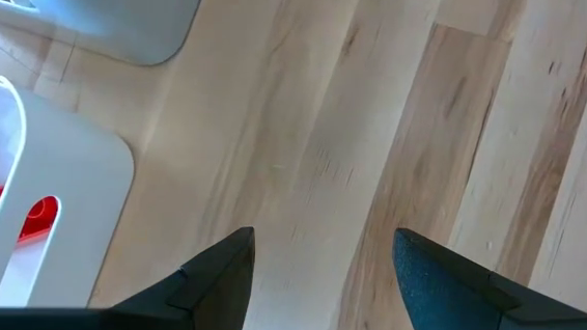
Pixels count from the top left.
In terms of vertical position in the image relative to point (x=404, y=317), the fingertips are further up.
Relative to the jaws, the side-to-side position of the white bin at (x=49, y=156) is 108 millimetres to the left.
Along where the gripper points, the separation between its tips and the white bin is 29 millimetres.
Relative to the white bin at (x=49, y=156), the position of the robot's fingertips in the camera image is lower.
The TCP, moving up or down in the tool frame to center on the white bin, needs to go 22 millimetres up.
